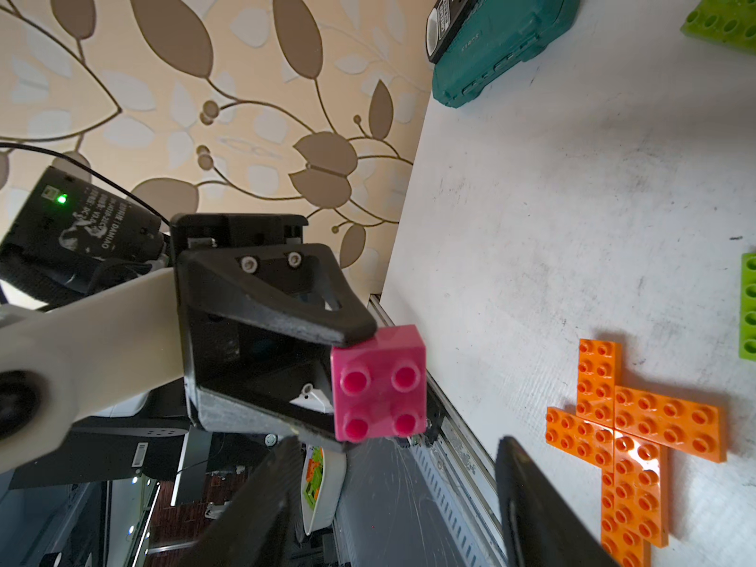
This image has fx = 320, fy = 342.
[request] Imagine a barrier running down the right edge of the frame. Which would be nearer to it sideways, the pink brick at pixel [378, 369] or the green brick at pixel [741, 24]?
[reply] the green brick
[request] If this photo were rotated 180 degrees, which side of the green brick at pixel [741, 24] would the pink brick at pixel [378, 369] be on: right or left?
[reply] right
